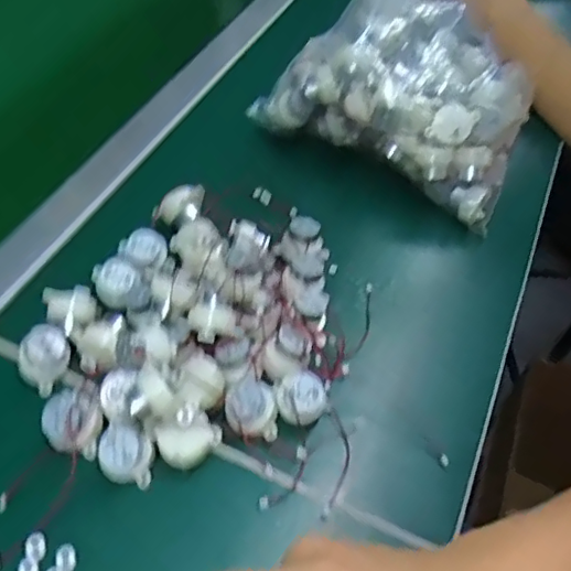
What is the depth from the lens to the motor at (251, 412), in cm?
39.1
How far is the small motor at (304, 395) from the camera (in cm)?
40.1
